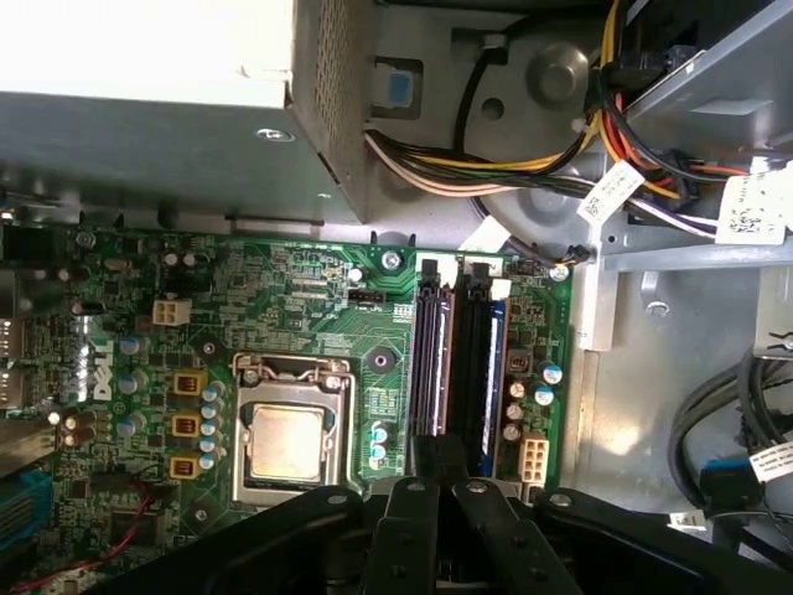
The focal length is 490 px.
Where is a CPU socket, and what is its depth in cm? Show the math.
Pixel: (295, 399)
Endpoints: (236, 430), (351, 430)
Size in the image = 351 - 236 = 115 px
Physical size ~ 5.0 cm
Depth = focal length * physical size / size in the image = 490 * 5.0 / 115 = 21.3 cm
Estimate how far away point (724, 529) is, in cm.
19.9
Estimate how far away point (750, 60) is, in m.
0.121
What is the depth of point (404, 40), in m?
0.215
